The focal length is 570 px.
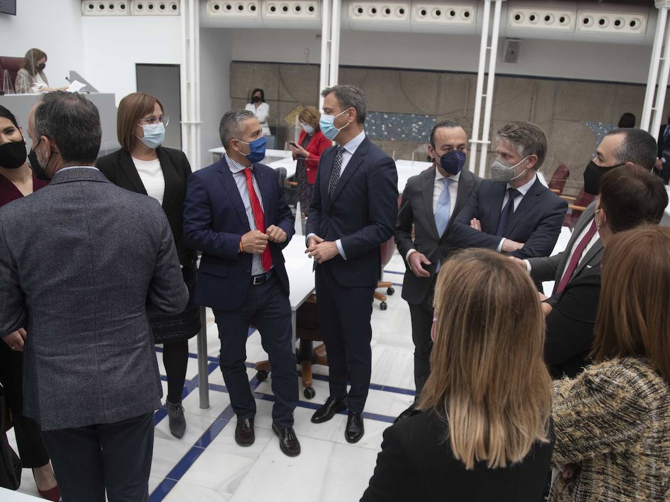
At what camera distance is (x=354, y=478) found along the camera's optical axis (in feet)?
9.63

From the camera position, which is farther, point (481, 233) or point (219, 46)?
point (219, 46)

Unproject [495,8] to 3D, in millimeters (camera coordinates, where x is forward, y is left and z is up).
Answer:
(8551, -2409, 3627)

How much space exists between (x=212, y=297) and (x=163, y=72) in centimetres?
951

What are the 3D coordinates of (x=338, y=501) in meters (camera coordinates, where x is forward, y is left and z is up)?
(2.76, -0.02, -1.22)

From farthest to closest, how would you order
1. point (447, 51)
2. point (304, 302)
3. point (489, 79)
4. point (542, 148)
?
point (447, 51), point (489, 79), point (304, 302), point (542, 148)

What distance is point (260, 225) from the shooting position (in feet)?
9.89

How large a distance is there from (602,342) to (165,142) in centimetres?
1227

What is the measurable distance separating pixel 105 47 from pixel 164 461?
33.9ft

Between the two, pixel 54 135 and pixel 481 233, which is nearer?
pixel 54 135

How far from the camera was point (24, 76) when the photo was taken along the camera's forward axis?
7642 mm

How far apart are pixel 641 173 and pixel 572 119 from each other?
933 cm

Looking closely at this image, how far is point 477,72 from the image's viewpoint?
34.9 feet

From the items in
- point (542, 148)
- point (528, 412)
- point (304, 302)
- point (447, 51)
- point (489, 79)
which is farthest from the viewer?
point (447, 51)

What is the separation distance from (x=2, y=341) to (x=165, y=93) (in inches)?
385

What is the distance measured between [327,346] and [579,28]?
7.72m

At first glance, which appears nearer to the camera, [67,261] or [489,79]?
[67,261]

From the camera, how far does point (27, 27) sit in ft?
33.4

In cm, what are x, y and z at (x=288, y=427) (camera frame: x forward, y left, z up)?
(316, 26, -97)

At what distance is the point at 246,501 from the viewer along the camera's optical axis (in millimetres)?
2756

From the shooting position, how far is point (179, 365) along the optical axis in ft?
10.7

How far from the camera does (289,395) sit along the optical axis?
3.16 m

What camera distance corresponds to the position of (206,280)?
297 cm
